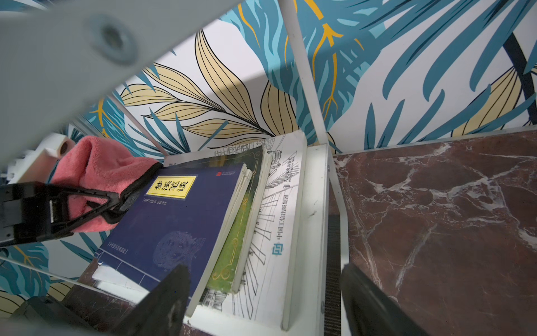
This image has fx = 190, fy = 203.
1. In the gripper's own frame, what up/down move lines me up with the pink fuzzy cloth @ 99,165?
35 millimeters down
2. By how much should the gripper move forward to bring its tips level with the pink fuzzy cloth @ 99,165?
182 millimeters
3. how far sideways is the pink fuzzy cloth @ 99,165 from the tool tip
243 millimeters left
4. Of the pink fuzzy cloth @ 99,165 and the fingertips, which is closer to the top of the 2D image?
the pink fuzzy cloth @ 99,165
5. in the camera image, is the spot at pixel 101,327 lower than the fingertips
yes
